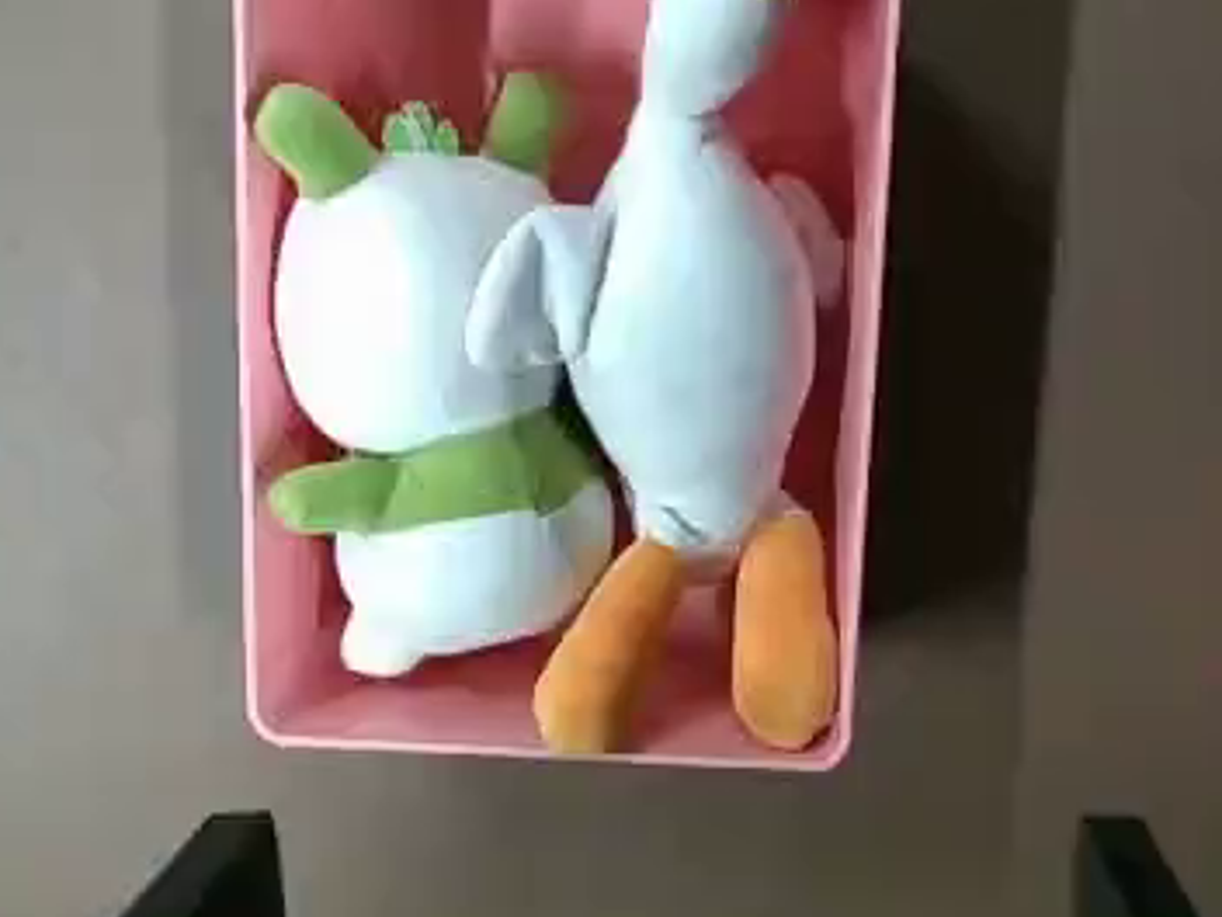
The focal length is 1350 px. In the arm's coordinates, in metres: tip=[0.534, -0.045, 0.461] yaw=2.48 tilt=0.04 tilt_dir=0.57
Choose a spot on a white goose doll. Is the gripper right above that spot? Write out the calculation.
White goose doll: pixel (675, 290)
Going straight down, the gripper lands at: (756, 348)
Error right in the picture: about -0.030 m
Error up in the picture: about 0.025 m
Picture right, in the arm's axes = (cos(yaw), sin(yaw)) = (cos(2.48), sin(2.48)) = (-0.789, 0.614)
Picture up, in the arm's axes = (-sin(yaw), cos(yaw)) = (-0.614, -0.789)
Move = error right * picture right + error up * picture up = -0.030 * (-0.789, 0.614) + 0.025 * (-0.614, -0.789) = (0.008, -0.038) m
Target = tip + move = (0.534, -0.045) + (0.008, -0.038) = (0.542, -0.083) m
Length of the move = sqrt(0.008^2 + (-0.038)^2) = 0.039 m
Lined up (within 0.02 m)? 0.039 >= 0.02, so no
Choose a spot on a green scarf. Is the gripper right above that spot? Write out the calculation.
Green scarf: pixel (522, 463)
Going straight down, the gripper lands at: (756, 348)
Error right in the picture: about -0.091 m
Error up in the picture: about -0.043 m
Picture right, in the arm's axes = (cos(yaw), sin(yaw)) = (cos(2.48), sin(2.48)) = (-0.789, 0.614)
Picture up, in the arm's axes = (-sin(yaw), cos(yaw)) = (-0.614, -0.789)
Move = error right * picture right + error up * picture up = -0.091 * (-0.789, 0.614) + (-0.043) * (-0.614, -0.789) = (0.098, -0.022) m
Target = tip + move = (0.534, -0.045) + (0.098, -0.022) = (0.632, -0.067) m
Length of the move = sqrt(0.098^2 + (-0.022)^2) = 0.100 m
Lined up (within 0.02 m)? 0.100 >= 0.02, so no
